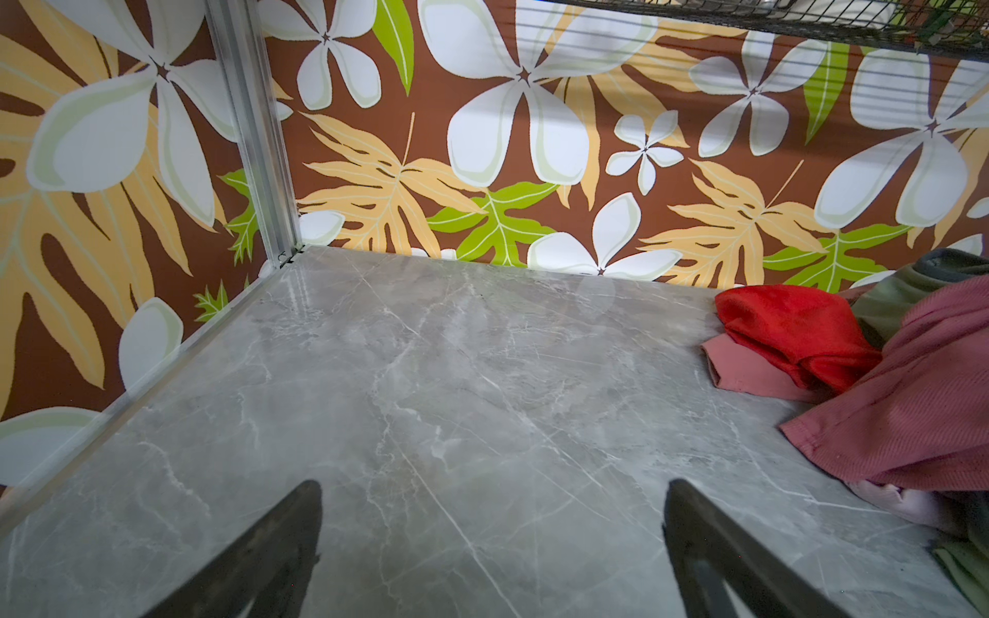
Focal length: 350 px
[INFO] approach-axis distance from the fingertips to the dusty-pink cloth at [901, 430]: 112 mm
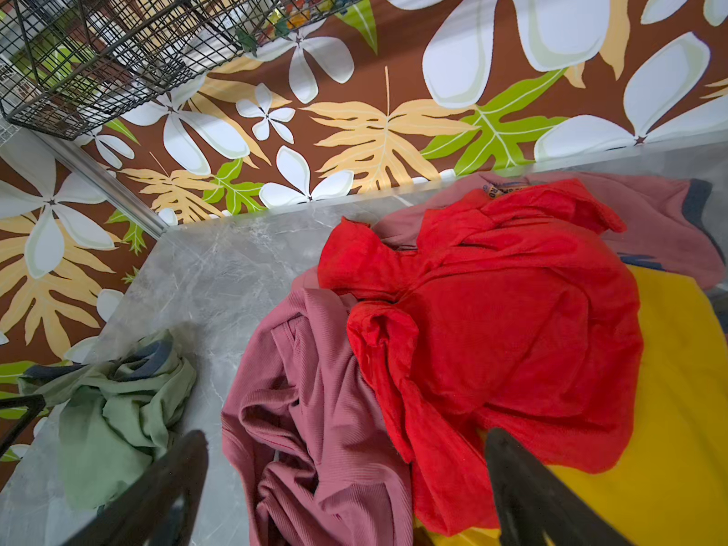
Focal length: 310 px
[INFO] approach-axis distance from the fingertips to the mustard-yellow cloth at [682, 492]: 53 mm
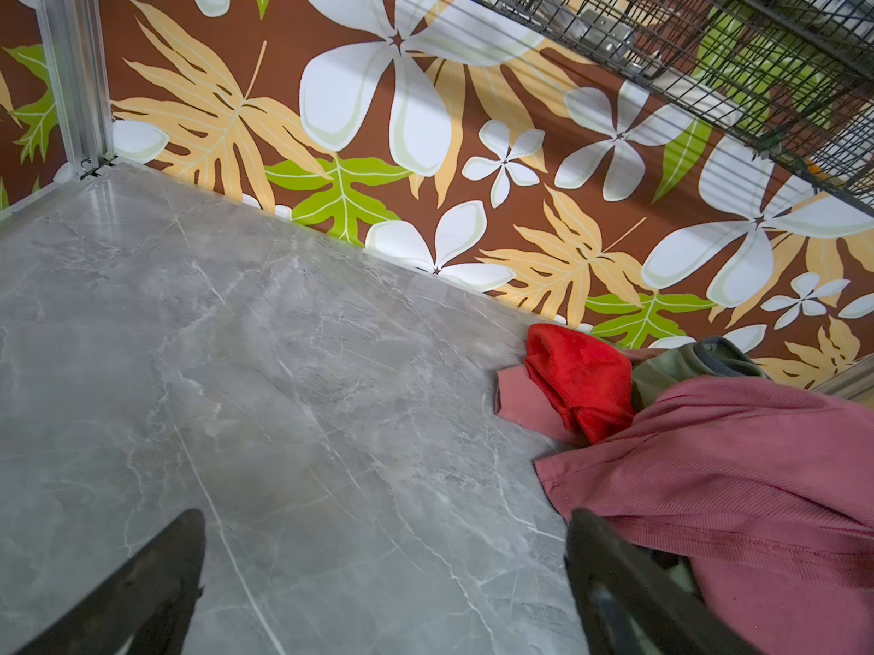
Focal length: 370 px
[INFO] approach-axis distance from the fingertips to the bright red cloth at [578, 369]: 277 mm
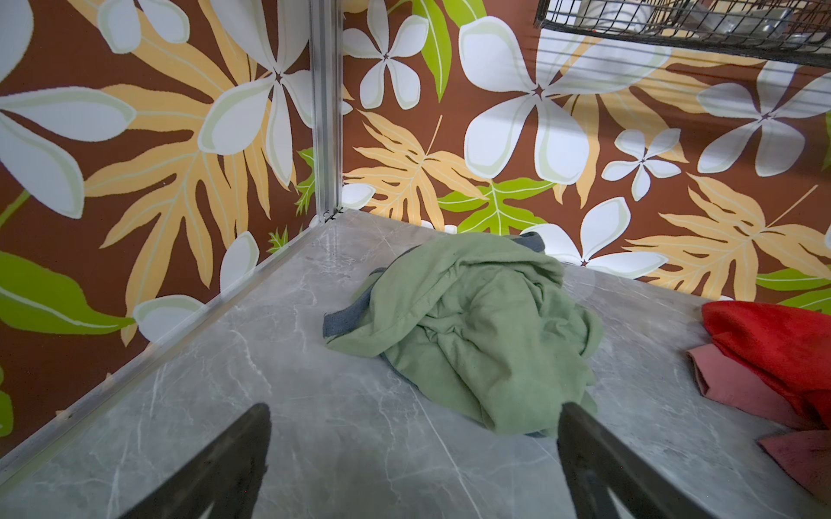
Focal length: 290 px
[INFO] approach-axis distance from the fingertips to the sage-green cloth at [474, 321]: 131 mm
